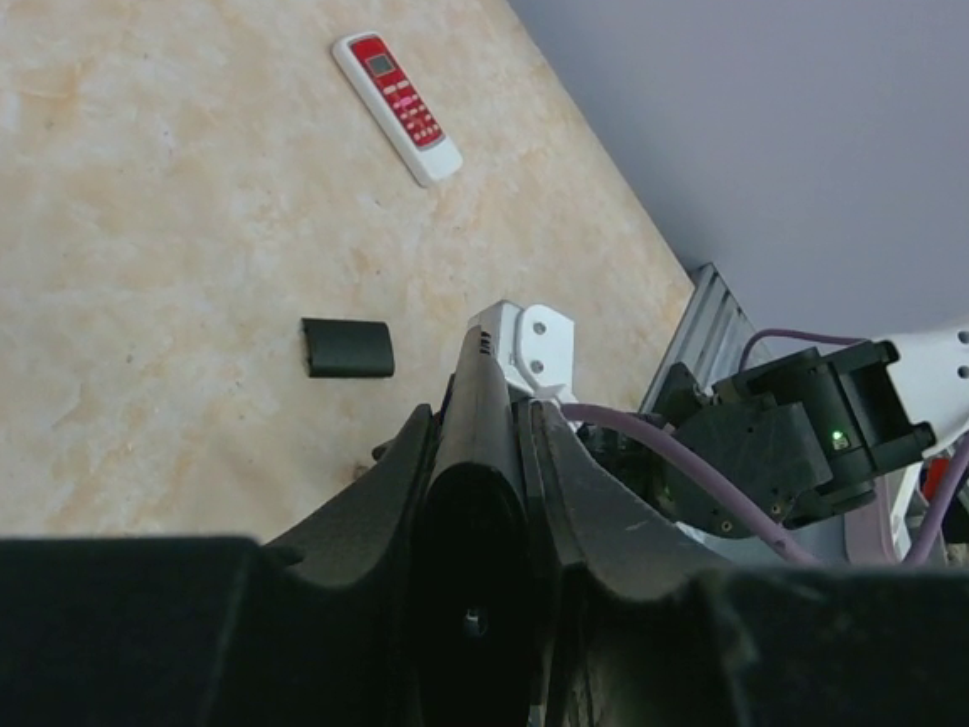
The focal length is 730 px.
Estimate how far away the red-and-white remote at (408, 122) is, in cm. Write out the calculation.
Real size ≈ 13.1 cm
Endpoints: (350, 36), (445, 176)
Size in pixels = √((445 − 350)² + (176 − 36)²) = 169 px
Distance = focal length × real size / size in pixels = 730 × 13.1 / 169 = 56.6 cm
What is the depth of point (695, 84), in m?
0.830
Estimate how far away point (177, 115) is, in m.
0.453
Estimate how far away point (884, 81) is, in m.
0.747
